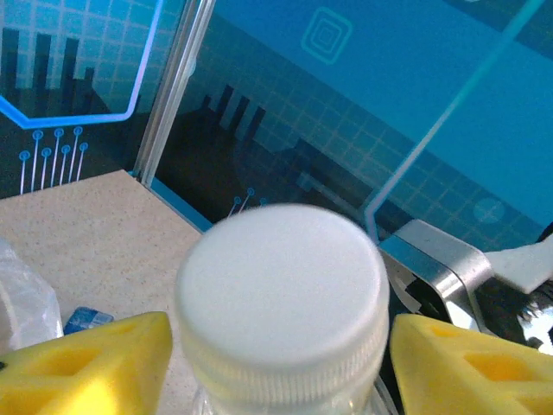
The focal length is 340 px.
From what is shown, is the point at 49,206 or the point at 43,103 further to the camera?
the point at 49,206

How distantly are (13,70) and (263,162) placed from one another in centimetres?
43.6

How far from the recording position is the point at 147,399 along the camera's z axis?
78mm

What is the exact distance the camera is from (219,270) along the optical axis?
0.063 m

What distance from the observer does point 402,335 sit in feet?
0.283

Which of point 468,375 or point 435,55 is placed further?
point 435,55

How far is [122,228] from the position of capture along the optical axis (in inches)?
26.14

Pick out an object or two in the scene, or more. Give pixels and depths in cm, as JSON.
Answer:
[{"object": "cap", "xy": [281, 268], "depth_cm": 6.4}]

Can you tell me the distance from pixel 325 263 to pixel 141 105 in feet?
2.496

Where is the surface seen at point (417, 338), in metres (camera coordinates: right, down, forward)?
(0.033, 0.031, 0.078)

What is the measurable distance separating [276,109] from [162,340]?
2.054 ft

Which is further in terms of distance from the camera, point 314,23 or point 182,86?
point 182,86

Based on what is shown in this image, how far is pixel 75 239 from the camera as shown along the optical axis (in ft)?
1.944

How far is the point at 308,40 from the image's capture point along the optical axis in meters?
0.601

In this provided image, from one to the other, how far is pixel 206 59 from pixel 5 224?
477mm

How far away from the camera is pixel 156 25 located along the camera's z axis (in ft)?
2.052

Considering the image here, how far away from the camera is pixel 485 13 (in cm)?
47.9

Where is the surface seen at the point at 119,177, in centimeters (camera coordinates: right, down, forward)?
(-36.6, -6.8, 78.1)
